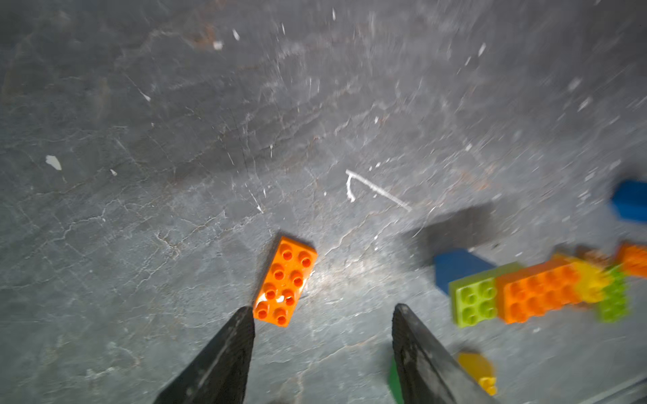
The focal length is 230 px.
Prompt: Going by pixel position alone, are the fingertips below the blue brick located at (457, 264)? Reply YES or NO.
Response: YES.

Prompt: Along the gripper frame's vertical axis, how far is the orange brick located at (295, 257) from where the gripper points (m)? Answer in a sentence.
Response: In the gripper's frame, the vertical correction needed to align with the orange brick located at (295, 257) is 0.034 m down.

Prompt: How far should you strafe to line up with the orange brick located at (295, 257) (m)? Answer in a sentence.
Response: Relative to the jaws, the side-to-side position of the orange brick located at (295, 257) is 0.021 m to the left.

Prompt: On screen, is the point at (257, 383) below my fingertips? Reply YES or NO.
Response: YES.

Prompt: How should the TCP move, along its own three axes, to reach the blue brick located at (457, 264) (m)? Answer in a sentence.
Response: In the gripper's own frame, the offset from the fingertips to the blue brick located at (457, 264) is 0.120 m to the right, 0.056 m down and 0.091 m forward.

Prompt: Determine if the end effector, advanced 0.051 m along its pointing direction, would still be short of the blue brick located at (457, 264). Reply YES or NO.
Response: YES.

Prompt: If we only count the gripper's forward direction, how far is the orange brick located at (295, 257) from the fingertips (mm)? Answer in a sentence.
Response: The forward distance from the fingertips along the gripper's axis to the orange brick located at (295, 257) is 75 mm.

